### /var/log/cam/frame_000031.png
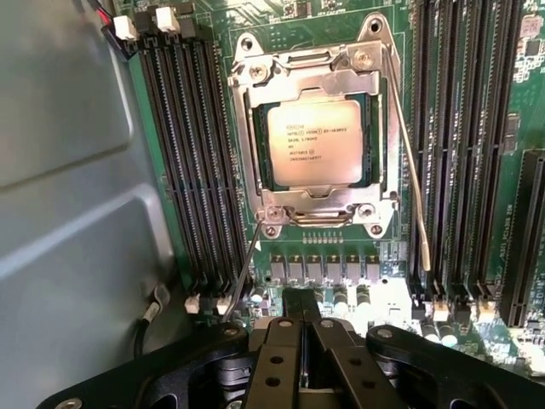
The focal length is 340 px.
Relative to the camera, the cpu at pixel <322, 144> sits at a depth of 15 cm.
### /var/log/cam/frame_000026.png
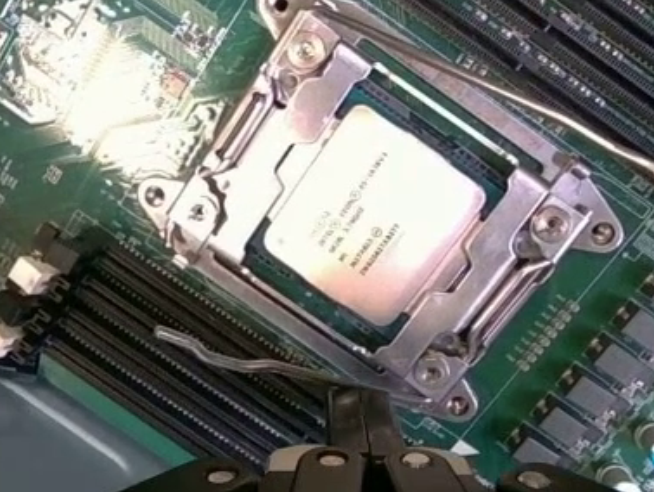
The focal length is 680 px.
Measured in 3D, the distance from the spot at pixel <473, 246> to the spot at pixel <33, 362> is 12 cm.
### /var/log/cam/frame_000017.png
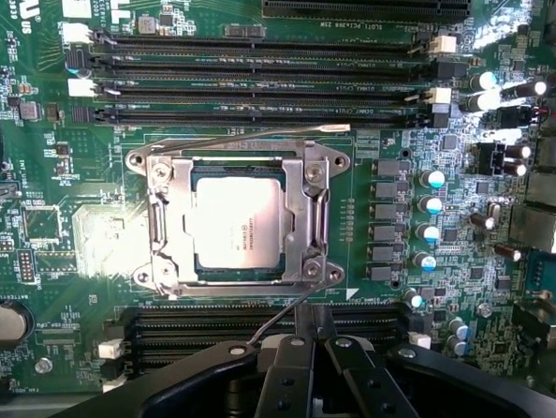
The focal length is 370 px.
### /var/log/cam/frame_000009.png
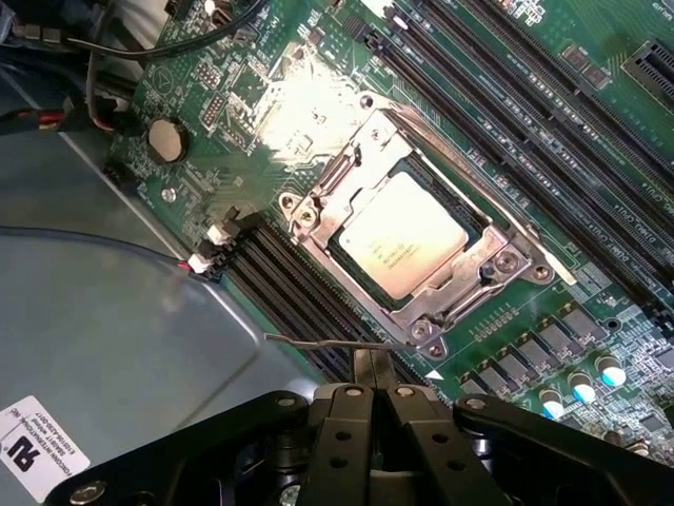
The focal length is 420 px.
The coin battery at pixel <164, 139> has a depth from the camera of 20 cm.
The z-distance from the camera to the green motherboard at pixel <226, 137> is 19 cm.
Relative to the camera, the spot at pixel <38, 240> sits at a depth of 17 cm.
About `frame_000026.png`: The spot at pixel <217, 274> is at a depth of 17 cm.
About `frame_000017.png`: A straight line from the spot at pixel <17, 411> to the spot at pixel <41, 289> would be 6 cm long.
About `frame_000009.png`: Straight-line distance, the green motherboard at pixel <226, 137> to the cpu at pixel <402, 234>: 9 cm.
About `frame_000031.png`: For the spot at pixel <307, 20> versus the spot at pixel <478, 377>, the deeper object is the spot at pixel <307, 20>.
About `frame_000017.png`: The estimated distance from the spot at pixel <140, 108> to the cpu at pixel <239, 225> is 7 cm.
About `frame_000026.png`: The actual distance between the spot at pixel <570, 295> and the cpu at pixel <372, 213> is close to 5 cm.
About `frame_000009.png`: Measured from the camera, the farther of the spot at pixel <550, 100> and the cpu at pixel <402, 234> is the cpu at pixel <402, 234>.
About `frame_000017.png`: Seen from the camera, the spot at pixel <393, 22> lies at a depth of 16 cm.
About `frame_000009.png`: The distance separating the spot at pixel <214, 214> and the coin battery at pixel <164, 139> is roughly 4 cm.
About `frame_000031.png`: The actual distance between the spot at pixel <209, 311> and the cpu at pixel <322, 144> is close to 13 cm.
